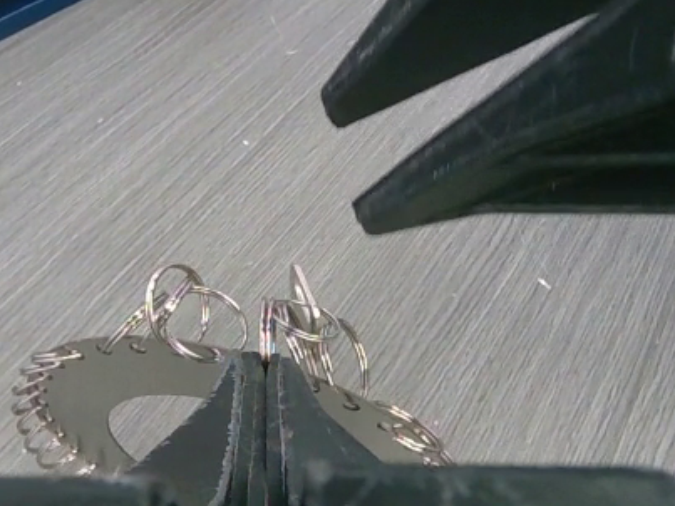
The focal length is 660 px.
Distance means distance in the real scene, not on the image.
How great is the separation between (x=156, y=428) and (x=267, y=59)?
27.1cm

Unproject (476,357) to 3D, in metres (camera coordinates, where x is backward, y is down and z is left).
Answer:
(-0.338, 0.053, -0.070)

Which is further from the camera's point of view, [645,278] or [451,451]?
[645,278]

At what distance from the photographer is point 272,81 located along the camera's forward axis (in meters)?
0.443

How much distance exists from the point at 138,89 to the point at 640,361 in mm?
335

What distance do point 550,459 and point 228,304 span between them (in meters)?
0.171

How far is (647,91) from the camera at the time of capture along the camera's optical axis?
104mm

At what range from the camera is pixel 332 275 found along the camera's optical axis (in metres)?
0.356

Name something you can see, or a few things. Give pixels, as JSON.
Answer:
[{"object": "keyring", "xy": [86, 406]}]

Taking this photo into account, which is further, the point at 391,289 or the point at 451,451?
the point at 391,289

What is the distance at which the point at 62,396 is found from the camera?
0.603 ft

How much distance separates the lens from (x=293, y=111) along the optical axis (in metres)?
0.428

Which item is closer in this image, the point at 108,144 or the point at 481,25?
the point at 481,25

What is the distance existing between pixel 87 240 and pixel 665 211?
0.931 ft

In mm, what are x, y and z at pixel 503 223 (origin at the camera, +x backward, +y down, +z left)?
(-397, -17, -96)

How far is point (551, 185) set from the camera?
15.2 centimetres

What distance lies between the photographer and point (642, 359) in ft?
1.159

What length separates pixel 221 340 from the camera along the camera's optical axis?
0.322 metres
